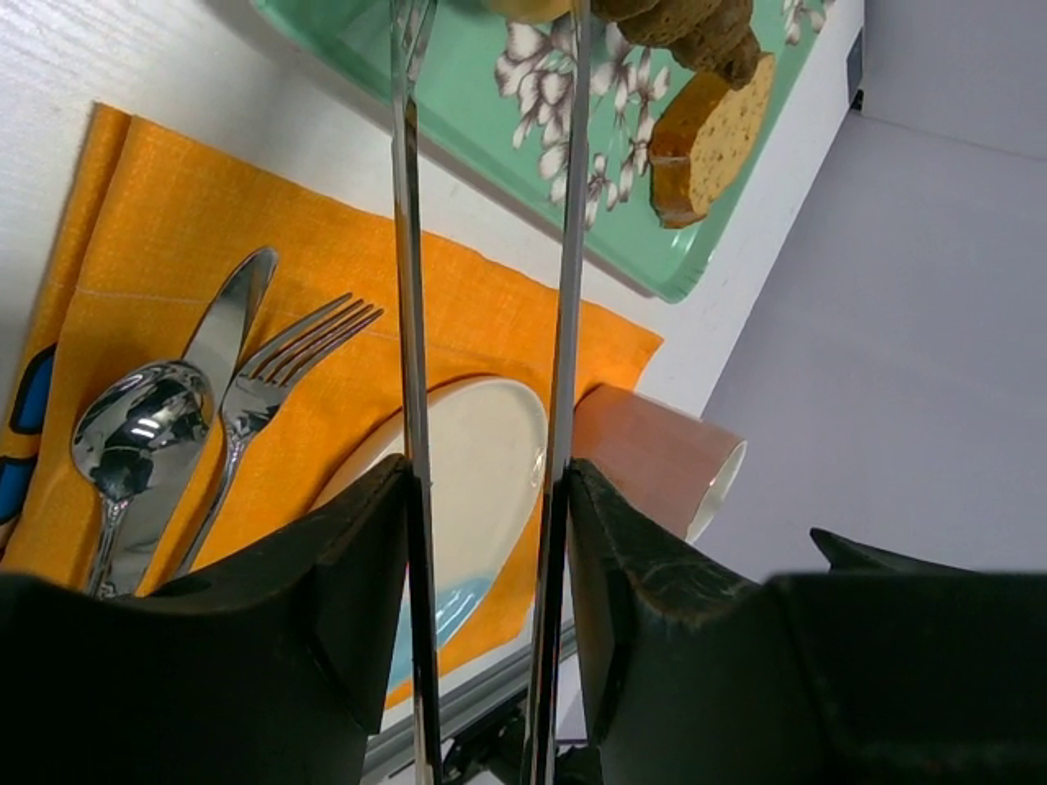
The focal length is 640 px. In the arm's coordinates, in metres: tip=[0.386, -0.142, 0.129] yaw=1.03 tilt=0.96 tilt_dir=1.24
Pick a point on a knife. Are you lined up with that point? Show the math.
Knife: pixel (229, 318)
Spot straight below the gripper: (488, 470)
Error right in the picture ≈ 0.006 m (as if seen from straight overhead; perspective puts the point's pixel left of the landing spot)
Error up in the picture ≈ -0.002 m
Picture right, in the arm's axes = (cos(yaw), sin(yaw)) = (cos(1.03), sin(1.03)) = (0.515, 0.857)
Picture up, in the arm's axes = (-sin(yaw), cos(yaw)) = (-0.857, 0.515)
Move = error right * picture right + error up * picture up = 0.006 * (0.515, 0.857) + (-0.002) * (-0.857, 0.515) = (0.005, 0.004) m
Target = tip + move = (0.386, -0.142) + (0.005, 0.004) = (0.391, -0.138) m
Length of the move = sqrt(0.005^2 + 0.004^2) = 0.006 m
Lined up (within 0.02 m)? 0.006 < 0.02, so yes
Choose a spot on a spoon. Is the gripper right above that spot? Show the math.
Spoon: pixel (139, 429)
Spot straight below the gripper: (488, 470)
Error right in the picture ≈ -0.036 m
Error up in the picture ≈ -0.012 m (as if seen from straight overhead; perspective puts the point's pixel above the landing spot)
Picture right, in the arm's axes = (cos(yaw), sin(yaw)) = (cos(1.03), sin(1.03)) = (0.515, 0.857)
Picture up, in the arm's axes = (-sin(yaw), cos(yaw)) = (-0.857, 0.515)
Move = error right * picture right + error up * picture up = -0.036 * (0.515, 0.857) + (-0.012) * (-0.857, 0.515) = (-0.008, -0.037) m
Target = tip + move = (0.386, -0.142) + (-0.008, -0.037) = (0.378, -0.179) m
Length of the move = sqrt((-0.008)^2 + (-0.037)^2) = 0.038 m
Lined up (within 0.02 m)? 0.038 >= 0.02, so no
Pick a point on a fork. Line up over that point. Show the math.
Fork: pixel (278, 367)
Spot straight below the gripper: (488, 470)
Error right in the picture ≈ 0.016 m (as if seen from straight overhead; perspective puts the point's pixel left of the landing spot)
Error up in the picture ≈ -0.028 m (as if seen from straight overhead; perspective puts the point's pixel above the landing spot)
Picture right, in the arm's axes = (cos(yaw), sin(yaw)) = (cos(1.03), sin(1.03)) = (0.515, 0.857)
Picture up, in the arm's axes = (-sin(yaw), cos(yaw)) = (-0.857, 0.515)
Move = error right * picture right + error up * picture up = 0.016 * (0.515, 0.857) + (-0.028) * (-0.857, 0.515) = (0.032, -0.001) m
Target = tip + move = (0.386, -0.142) + (0.032, -0.001) = (0.418, -0.143) m
Length of the move = sqrt(0.032^2 + (-0.001)^2) = 0.032 m
Lined up before moving (within 0.02 m)? 0.032 >= 0.02, so no
